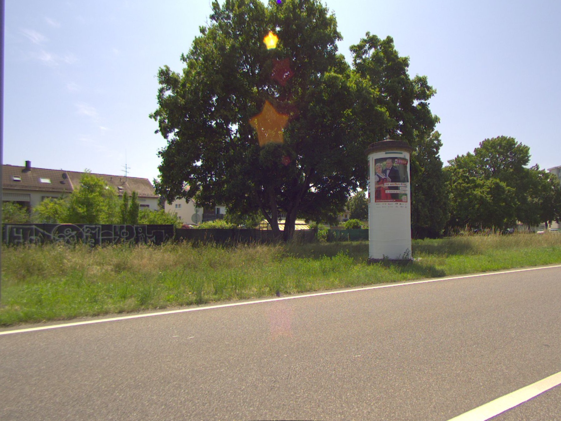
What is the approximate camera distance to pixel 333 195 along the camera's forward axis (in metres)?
22.7

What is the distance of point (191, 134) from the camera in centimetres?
1984

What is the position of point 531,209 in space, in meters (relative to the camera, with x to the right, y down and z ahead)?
(50.66, -0.24, 68.64)

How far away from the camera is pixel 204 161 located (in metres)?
24.3

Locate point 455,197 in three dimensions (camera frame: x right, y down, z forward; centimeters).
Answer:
(2928, -210, 5696)

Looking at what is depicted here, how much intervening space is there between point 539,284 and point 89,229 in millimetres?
20876

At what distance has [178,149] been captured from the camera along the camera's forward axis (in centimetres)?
1998

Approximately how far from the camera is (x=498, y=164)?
7120 cm

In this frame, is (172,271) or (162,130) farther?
(162,130)

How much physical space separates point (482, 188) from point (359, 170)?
37839 millimetres

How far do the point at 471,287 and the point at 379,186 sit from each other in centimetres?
480

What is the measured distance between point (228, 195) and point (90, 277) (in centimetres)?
1647

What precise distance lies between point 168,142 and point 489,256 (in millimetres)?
18483

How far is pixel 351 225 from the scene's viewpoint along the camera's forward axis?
48974mm

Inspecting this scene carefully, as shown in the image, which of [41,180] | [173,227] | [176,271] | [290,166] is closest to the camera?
[176,271]

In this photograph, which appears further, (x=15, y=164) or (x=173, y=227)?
(x=15, y=164)

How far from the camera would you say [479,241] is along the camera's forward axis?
18.0 m

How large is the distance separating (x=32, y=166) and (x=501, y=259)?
58903 mm

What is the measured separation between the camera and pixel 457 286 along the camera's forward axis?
25.8 feet

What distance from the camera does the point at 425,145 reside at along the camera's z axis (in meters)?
44.7

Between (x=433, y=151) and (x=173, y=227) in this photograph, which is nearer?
(x=173, y=227)

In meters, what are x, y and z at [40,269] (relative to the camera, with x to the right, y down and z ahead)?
(-5.55, 1.33, 8.12)

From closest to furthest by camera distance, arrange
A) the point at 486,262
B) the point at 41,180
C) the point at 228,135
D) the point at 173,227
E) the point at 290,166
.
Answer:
1. the point at 486,262
2. the point at 290,166
3. the point at 228,135
4. the point at 173,227
5. the point at 41,180
